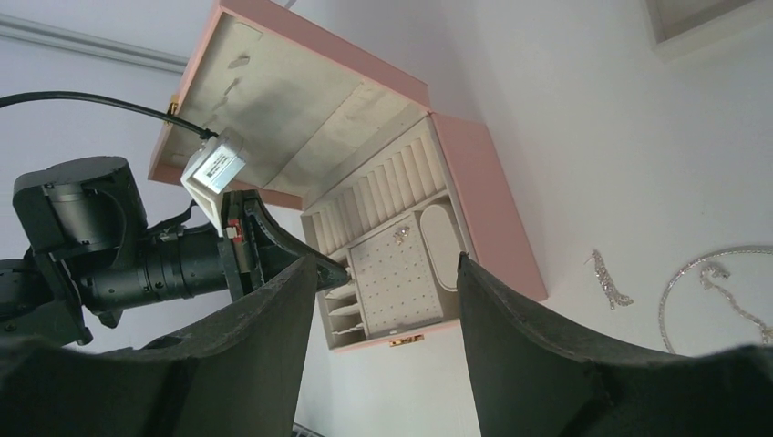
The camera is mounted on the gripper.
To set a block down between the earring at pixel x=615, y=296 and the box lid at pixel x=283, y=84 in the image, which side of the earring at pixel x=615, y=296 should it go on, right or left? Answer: left
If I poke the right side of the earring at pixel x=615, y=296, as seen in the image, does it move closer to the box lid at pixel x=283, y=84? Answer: yes
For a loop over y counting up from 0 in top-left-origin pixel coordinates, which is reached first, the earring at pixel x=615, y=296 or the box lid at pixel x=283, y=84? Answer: the box lid
